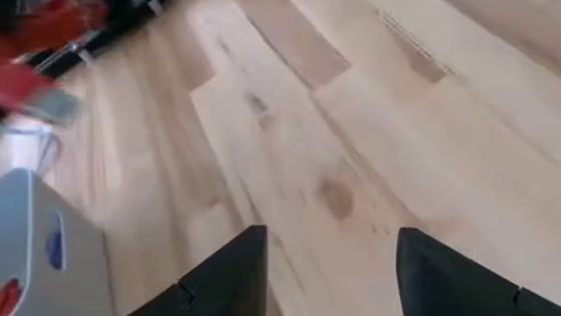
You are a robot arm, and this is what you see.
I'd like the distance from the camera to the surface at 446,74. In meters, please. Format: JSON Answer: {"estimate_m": 0.322}
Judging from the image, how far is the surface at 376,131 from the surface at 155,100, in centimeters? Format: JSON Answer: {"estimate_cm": 25.0}
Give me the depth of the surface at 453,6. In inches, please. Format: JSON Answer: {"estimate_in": 14.1}
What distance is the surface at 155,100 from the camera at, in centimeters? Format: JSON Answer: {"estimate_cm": 47.5}
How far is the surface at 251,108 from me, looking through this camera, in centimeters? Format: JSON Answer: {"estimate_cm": 39.7}
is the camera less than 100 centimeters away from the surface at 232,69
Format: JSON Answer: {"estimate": true}
